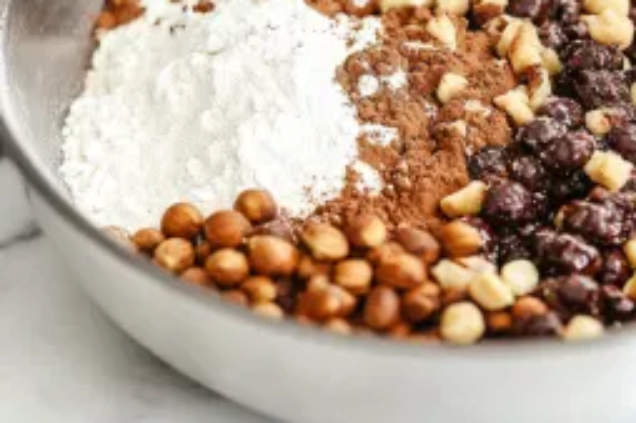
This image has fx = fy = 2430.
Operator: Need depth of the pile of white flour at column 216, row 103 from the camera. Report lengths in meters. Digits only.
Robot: 0.776
